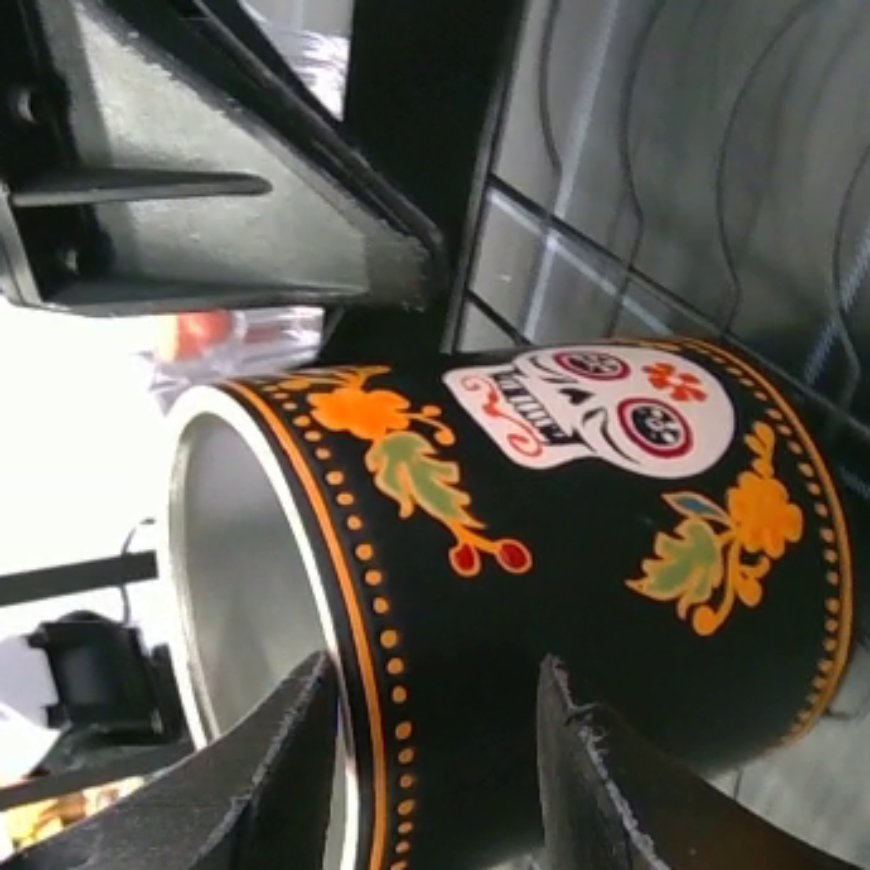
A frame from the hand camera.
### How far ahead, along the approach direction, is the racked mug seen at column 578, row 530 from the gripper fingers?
23 millimetres

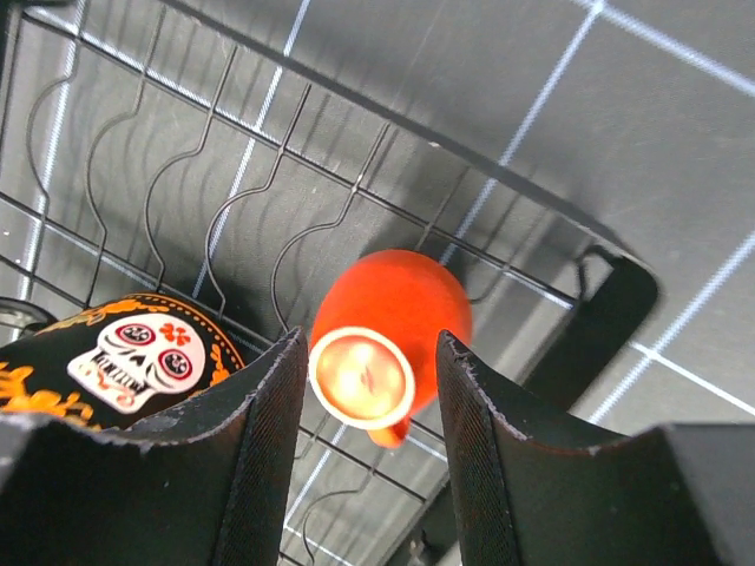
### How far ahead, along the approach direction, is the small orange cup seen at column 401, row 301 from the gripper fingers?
18 millimetres

